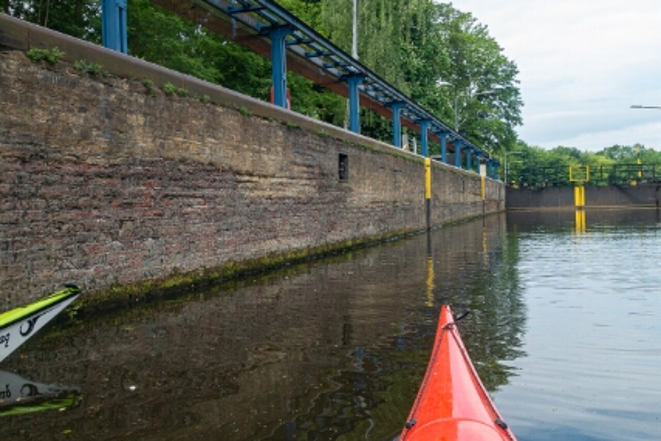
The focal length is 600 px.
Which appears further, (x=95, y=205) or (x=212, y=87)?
(x=212, y=87)

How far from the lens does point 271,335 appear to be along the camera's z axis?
19.2ft

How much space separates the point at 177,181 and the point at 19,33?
2.92 m

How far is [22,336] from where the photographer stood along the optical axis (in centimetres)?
465

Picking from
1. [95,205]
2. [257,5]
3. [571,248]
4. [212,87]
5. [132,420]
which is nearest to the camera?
[132,420]

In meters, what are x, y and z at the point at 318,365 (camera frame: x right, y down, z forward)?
(-0.10, 1.15, 4.76)

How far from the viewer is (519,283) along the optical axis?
8781mm

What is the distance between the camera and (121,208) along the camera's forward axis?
7.27 metres

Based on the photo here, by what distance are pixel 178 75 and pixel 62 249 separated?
3211 millimetres

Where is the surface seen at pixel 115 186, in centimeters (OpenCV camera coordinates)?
(-259, -41, 718)

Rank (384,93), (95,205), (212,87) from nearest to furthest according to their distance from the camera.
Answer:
1. (95,205)
2. (212,87)
3. (384,93)

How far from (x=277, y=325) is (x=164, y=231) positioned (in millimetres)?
2585

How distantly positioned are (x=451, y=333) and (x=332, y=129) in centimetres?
1106

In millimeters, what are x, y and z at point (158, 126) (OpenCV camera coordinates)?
(-2300, -1268, 7951)

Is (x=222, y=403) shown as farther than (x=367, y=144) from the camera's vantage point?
No

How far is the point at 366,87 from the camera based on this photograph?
1925cm

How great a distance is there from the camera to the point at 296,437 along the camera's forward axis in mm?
3348

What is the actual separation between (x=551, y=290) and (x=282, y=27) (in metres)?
7.97

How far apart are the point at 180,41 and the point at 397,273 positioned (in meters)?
10.2

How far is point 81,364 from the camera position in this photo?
4859mm

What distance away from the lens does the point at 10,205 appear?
19.0 ft

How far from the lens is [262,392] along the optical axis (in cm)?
413

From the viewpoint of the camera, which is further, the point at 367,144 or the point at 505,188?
the point at 505,188
